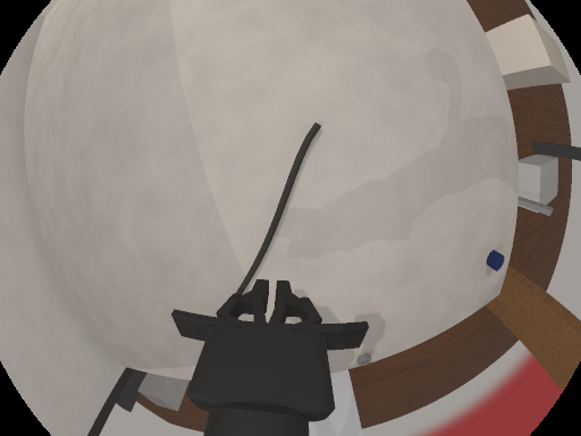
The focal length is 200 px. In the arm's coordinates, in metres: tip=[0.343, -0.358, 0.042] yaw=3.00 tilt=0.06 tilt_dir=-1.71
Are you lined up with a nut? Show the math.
Nut: pixel (364, 357)
Going straight down, the gripper lands at: (275, 267)
Error right in the image: about 0.126 m
Error up in the image: about -0.150 m
Image right, in the arm's axes = (cos(yaw), sin(yaw)) = (cos(3.00), sin(3.00)) = (-0.990, 0.141)
Image up, in the arm's axes = (-sin(yaw), cos(yaw)) = (-0.141, -0.990)
Move = error right * image right + error up * image up = 0.126 * (-0.990, 0.141) + (-0.150) * (-0.141, -0.990) = (-0.104, 0.166) m
New position = tip + move = (0.343, -0.358) + (-0.104, 0.166) = (0.239, -0.192) m
Distance to move = sqrt((-0.104)^2 + 0.166^2) = 0.196 m
Lined up (within 0.02 m)? 0.196 >= 0.02, so no
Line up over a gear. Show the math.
Gear: pixel (495, 260)
Going straight down, the gripper lands at: (275, 267)
Error right in the image: about 0.306 m
Error up in the image: about 0.003 m
Image right, in the arm's axes = (cos(yaw), sin(yaw)) = (cos(3.00), sin(3.00)) = (-0.990, 0.141)
Image up, in the arm's axes = (-sin(yaw), cos(yaw)) = (-0.141, -0.990)
Move = error right * image right + error up * image up = 0.306 * (-0.990, 0.141) + 0.003 * (-0.141, -0.990) = (-0.303, 0.040) m
New position = tip + move = (0.343, -0.358) + (-0.303, 0.040) = (0.040, -0.318) m
Distance to move = sqrt((-0.303)^2 + 0.040^2) = 0.306 m
Already lined up (within 0.02 m)? 0.306 >= 0.02, so no
